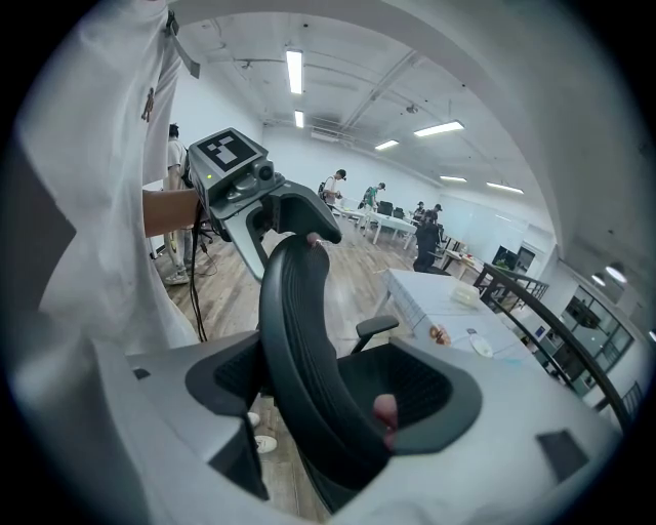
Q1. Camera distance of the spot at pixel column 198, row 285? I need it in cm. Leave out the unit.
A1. 138.9

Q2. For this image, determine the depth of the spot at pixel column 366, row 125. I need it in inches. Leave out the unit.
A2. 152.4

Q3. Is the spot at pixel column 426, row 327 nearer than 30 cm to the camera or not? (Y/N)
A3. N

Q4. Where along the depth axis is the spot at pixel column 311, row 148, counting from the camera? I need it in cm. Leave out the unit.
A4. 449.0

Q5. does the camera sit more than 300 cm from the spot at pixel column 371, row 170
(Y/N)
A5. Y

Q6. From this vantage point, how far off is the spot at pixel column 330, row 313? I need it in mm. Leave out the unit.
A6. 1564

